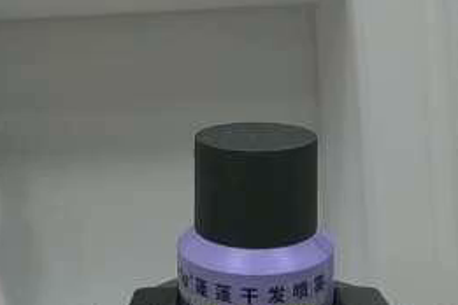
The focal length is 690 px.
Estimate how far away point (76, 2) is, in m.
0.368
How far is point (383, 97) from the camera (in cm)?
30.2
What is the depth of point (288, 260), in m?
0.178
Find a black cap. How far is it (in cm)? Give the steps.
Position in the image: (255, 169)
Edges: (195, 185), (316, 185)
Apparent size = 316 - 195 = 121 px
True size ≈ 3.2 cm
Depth = focal length * true size / apparent size = 690 * 3.2 / 121 = 18.2 cm
